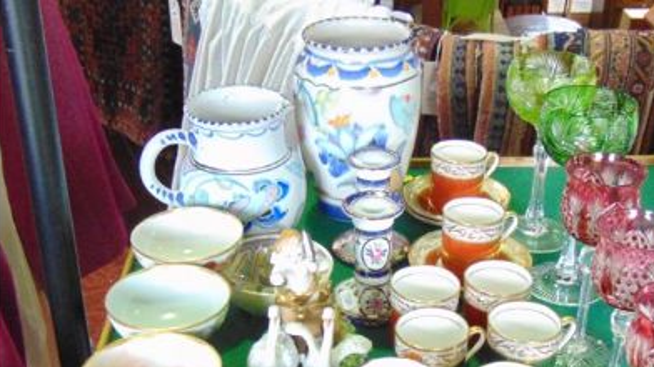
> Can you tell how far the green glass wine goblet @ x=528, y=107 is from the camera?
1222 mm.
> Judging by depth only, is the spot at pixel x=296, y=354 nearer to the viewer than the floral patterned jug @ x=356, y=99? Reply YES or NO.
YES.
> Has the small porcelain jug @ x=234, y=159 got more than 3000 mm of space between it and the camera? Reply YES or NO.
NO.
